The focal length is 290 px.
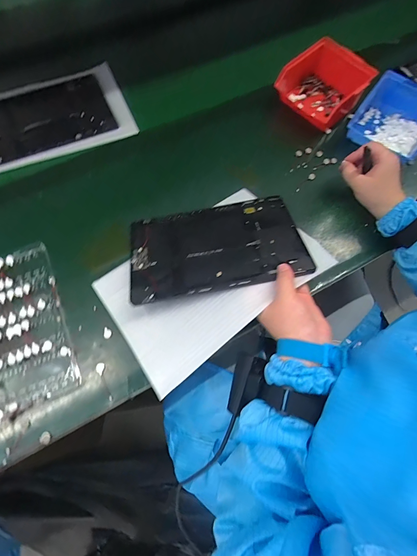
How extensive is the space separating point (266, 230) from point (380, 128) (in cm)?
31.0

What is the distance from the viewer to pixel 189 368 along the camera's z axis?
33.0 centimetres

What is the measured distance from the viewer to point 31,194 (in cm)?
45.1

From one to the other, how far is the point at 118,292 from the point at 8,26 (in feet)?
3.623

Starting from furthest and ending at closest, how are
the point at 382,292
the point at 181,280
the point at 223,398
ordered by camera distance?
the point at 382,292
the point at 223,398
the point at 181,280

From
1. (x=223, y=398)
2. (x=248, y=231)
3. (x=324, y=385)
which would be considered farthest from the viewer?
(x=223, y=398)

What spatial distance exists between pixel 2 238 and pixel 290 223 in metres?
0.432

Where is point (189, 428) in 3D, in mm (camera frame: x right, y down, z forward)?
(-32, 248, 476)

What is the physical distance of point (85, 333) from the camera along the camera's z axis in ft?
1.271

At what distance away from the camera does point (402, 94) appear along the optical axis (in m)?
0.481

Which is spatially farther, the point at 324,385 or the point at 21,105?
the point at 21,105

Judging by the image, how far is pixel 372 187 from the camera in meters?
0.413

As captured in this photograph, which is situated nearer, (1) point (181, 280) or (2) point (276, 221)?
(1) point (181, 280)

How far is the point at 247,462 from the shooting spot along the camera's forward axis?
0.892ft

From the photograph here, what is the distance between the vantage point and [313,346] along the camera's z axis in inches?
11.71

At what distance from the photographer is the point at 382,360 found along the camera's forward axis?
25.9cm

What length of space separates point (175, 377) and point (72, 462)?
32.0 centimetres

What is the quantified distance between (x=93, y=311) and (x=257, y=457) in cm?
27.2

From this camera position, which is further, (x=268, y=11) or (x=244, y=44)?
(x=244, y=44)

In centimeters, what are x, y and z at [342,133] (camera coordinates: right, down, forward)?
(23.3, -25.0, 50.1)

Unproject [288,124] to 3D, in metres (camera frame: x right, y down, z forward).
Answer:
(0.158, -0.301, 0.566)

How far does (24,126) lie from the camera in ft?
1.753

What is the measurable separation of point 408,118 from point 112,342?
61.4 centimetres
